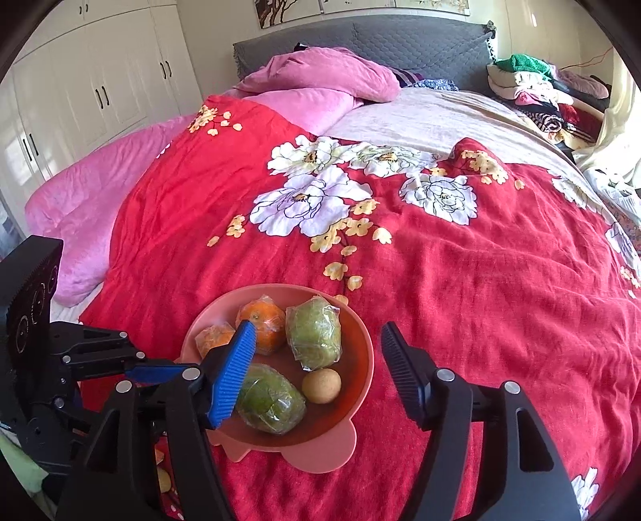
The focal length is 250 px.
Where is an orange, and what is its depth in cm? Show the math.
Location: (263, 314)
Edges: (247, 304), (281, 346)
Span in the image = √((281 − 247)² + (346 − 304)²) = 54 px
True span ≈ 4.3 cm
Depth = focal length × true span ÷ span in the image = 250 × 4.3 ÷ 54 = 19.9 cm
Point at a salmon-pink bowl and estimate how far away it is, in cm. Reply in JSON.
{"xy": [321, 444], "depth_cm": 11.8}
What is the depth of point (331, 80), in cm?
64.7
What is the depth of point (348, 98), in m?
0.69
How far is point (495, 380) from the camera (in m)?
0.13
